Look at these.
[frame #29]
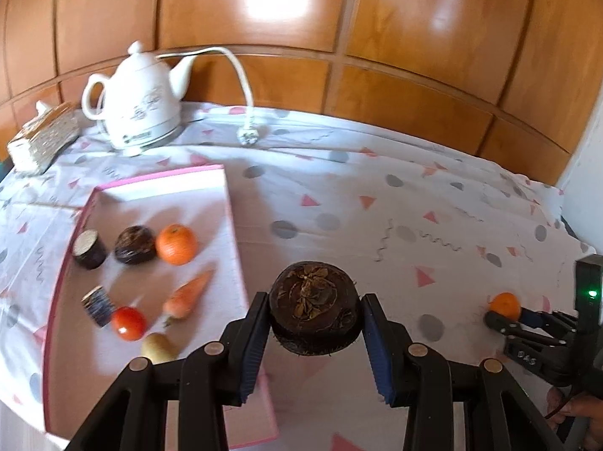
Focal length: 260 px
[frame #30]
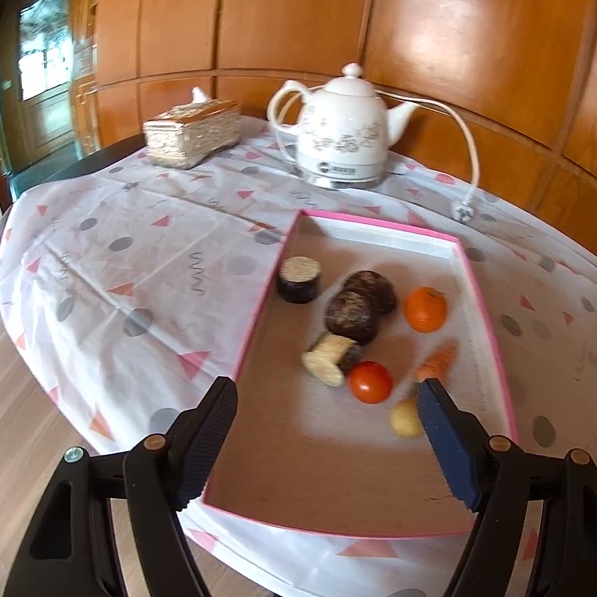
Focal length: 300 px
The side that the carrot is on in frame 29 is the left.
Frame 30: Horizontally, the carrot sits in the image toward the right.
